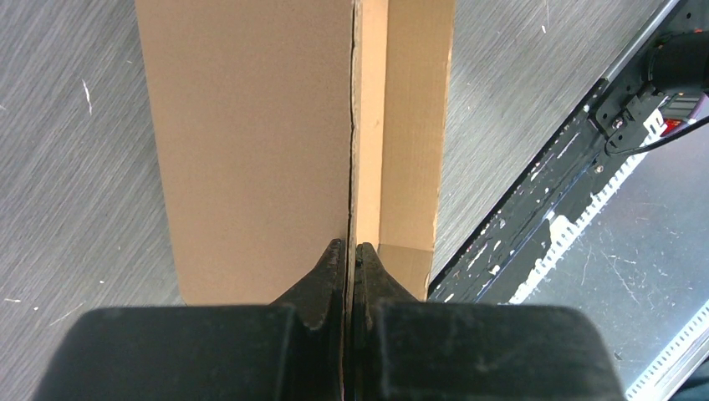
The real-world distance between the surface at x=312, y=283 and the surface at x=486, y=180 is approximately 35.2 cm.
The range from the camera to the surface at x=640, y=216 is 49.1 cm.
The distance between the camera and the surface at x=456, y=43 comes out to 34.6 cm.
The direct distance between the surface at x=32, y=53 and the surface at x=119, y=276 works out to 18.8 cm.
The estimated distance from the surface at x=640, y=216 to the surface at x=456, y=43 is 37.1 cm.
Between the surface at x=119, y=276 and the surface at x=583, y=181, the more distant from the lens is the surface at x=583, y=181.
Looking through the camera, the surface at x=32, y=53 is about 25.9 cm away.
